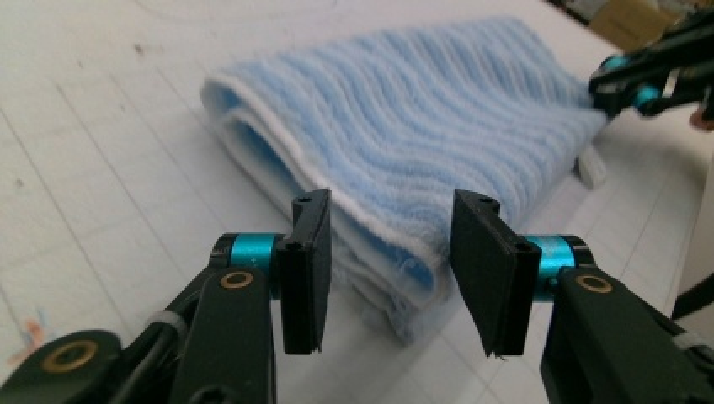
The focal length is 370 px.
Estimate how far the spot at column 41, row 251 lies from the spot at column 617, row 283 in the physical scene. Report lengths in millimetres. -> around 149 mm
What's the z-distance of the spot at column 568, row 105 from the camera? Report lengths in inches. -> around 9.3 in
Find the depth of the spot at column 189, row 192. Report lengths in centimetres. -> around 13.7 cm
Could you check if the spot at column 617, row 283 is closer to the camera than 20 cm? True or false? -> true
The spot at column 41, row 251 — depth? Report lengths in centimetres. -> around 10.9 cm
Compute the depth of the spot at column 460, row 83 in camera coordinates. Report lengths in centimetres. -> around 20.9 cm
